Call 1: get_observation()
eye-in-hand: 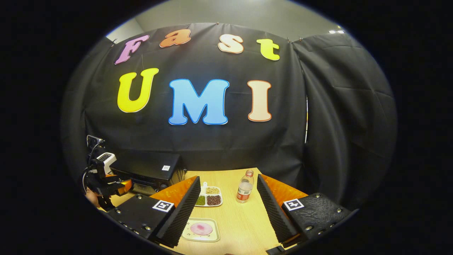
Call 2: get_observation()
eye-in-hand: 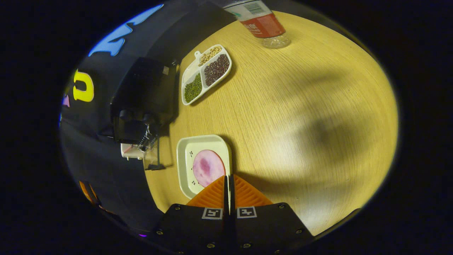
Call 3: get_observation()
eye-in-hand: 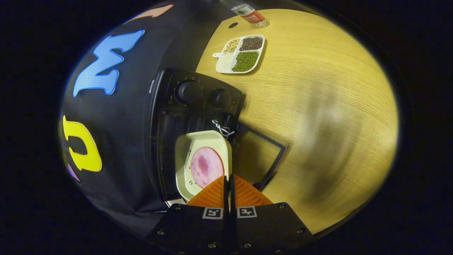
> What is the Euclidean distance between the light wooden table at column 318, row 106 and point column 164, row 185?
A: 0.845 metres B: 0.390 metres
B
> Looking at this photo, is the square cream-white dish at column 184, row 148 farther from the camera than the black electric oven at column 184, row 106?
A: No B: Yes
B
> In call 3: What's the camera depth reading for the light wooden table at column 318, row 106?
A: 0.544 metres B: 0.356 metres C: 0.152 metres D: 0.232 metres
C
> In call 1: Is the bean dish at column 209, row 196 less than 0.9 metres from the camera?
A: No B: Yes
B
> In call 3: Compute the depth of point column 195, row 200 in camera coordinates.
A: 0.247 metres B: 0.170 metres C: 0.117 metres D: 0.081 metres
D
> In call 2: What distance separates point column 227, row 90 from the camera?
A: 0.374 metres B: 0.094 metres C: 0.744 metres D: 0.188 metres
D
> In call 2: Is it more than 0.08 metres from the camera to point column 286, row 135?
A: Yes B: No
A
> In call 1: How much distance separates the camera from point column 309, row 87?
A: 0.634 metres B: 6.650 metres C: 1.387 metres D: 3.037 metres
A
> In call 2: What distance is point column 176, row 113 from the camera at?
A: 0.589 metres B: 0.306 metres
B
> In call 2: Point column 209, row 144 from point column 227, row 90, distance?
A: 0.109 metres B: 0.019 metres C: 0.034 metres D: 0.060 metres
A
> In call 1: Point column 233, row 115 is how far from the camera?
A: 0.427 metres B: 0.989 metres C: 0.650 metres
C
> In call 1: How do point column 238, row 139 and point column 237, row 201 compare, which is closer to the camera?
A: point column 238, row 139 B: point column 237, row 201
B
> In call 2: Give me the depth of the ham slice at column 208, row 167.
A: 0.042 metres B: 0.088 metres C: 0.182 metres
C
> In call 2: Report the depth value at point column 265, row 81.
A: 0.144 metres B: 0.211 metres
A
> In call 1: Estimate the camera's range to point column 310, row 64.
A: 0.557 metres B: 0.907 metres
A
